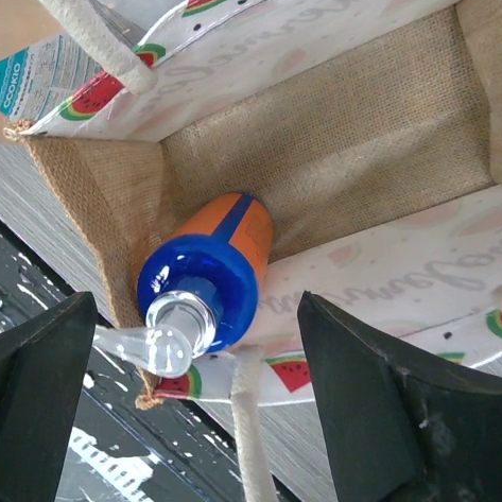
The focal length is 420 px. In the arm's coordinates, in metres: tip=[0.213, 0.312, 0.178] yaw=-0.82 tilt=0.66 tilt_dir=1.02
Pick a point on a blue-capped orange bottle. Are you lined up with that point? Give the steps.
Blue-capped orange bottle: pixel (200, 283)
Where the gripper would land if lowered vertically: (203, 291)
Error right in the picture: about -0.004 m
Error up in the picture: about 0.000 m
Picture right, in the arm's axes = (cos(yaw), sin(yaw)) = (cos(-0.82), sin(-0.82)) = (0.682, -0.731)
Picture up, in the arm's axes = (-sin(yaw), cos(yaw)) = (0.731, 0.682)
Move = error right * picture right + error up * picture up = -0.004 * (0.682, -0.731) + 0.000 * (0.731, 0.682) = (-0.003, 0.003) m
Target = tip + move = (0.213, 0.312) + (-0.003, 0.003) = (0.210, 0.315) m
Distance to move = sqrt((-0.003)^2 + 0.003^2) = 0.004 m
Lined up (within 0.02 m)? 0.004 < 0.02, so yes
